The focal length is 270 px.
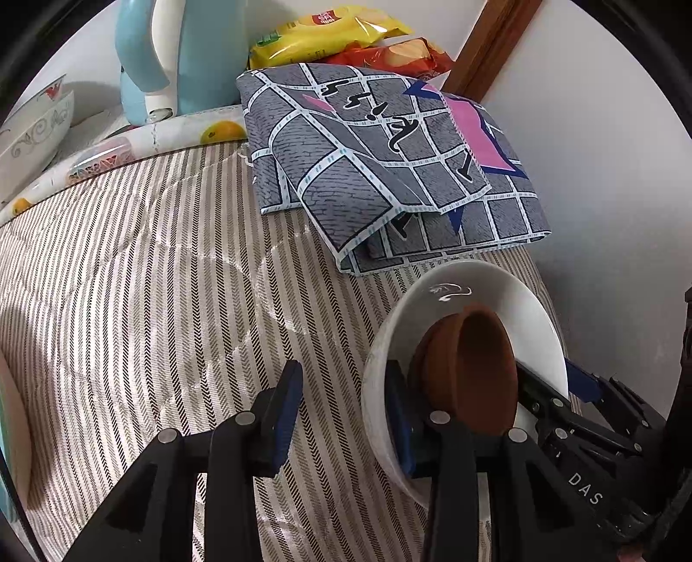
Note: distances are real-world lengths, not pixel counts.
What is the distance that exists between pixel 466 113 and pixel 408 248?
170mm

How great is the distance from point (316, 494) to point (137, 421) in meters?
0.10

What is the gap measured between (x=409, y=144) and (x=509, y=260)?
0.14 meters

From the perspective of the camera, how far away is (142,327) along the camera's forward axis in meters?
0.12

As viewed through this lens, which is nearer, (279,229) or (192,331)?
(192,331)

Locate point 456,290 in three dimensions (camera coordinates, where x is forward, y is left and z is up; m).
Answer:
(0.129, -0.060, 0.006)

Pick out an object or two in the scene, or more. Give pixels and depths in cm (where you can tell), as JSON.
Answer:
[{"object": "light blue kettle", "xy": [160, 56]}, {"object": "small brown clay bowl", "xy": [471, 367], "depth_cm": 12.3}, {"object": "folded grey checked cloth", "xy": [380, 164]}, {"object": "patterned white bowl", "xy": [30, 125]}]

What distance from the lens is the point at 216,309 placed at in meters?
0.14

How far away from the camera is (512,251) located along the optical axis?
0.23 metres

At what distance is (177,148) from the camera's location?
16.8cm

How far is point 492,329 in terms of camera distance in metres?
0.12

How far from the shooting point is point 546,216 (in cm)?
29.8

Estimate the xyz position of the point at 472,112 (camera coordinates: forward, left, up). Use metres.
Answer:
(0.200, -0.137, 0.197)

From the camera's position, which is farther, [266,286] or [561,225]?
[561,225]

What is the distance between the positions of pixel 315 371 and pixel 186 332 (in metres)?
0.07

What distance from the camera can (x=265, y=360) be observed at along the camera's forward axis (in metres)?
0.13

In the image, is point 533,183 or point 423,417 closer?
point 423,417

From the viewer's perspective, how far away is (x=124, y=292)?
0.12m
